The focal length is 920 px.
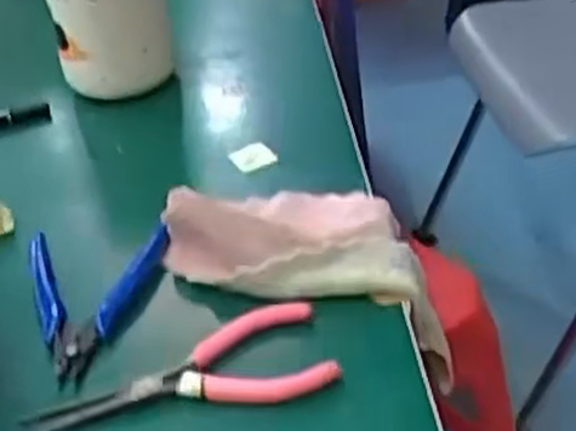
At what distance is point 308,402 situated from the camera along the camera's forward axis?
0.42 metres

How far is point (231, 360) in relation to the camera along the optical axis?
17.30 inches

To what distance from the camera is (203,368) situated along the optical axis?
43.7 cm

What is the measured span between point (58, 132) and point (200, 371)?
29.2cm

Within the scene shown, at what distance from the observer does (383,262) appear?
19.45 inches

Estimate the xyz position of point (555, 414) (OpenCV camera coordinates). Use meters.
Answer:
(0.379, 0.281, 1.323)

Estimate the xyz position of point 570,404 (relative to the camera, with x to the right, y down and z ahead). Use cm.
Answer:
(40.1, 26.8, 132.5)

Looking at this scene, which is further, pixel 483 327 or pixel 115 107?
pixel 483 327

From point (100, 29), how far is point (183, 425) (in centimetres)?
32.5

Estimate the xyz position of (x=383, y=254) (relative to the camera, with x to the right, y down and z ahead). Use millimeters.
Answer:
(51, 21, 496)

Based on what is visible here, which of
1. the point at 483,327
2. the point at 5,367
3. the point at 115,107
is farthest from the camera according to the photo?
the point at 483,327

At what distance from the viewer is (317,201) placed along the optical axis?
1.770ft

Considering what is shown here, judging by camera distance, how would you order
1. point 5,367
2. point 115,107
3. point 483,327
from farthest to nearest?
point 483,327 → point 115,107 → point 5,367

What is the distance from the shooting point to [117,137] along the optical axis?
0.68 m

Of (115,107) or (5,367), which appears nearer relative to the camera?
(5,367)

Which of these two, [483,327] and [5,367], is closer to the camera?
[5,367]

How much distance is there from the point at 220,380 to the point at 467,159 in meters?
1.21

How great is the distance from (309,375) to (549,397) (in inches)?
37.70

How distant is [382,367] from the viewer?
17.09 inches

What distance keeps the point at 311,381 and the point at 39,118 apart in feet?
1.15

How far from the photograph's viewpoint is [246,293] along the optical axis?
1.564ft

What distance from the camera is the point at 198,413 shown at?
419 millimetres

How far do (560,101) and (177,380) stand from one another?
1.22m
